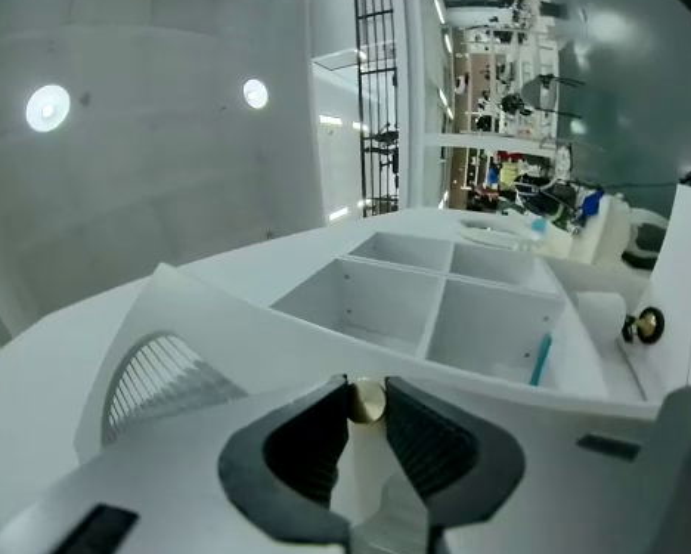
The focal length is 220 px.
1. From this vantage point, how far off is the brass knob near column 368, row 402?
About 0.1 meters
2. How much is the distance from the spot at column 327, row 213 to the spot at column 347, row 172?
About 1.3 meters
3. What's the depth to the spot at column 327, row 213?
About 5.9 meters
